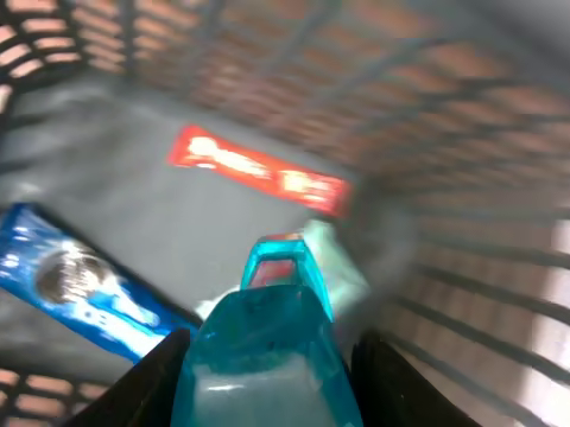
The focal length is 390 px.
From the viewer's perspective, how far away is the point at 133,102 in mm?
297

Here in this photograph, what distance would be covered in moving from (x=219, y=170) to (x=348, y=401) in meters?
0.269

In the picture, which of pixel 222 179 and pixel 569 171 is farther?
pixel 222 179

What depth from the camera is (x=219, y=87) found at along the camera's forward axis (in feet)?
0.821

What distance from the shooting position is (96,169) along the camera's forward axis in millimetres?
293

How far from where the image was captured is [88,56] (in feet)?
0.847

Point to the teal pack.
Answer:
(265, 314)

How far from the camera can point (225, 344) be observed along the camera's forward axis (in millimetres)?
78

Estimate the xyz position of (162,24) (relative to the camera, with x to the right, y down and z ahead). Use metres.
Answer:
(-0.061, -0.094, 0.188)

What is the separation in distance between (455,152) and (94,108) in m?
0.258

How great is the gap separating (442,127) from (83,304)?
0.883ft

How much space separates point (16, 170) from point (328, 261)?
258 millimetres

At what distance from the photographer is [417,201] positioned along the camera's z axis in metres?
0.358

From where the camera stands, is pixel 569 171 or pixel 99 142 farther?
pixel 99 142

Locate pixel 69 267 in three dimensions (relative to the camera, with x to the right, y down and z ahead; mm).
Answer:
(-158, 40, 275)

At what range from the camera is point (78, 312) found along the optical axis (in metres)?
0.279

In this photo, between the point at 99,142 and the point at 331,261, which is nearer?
the point at 99,142

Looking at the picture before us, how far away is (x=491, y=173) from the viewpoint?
254 mm
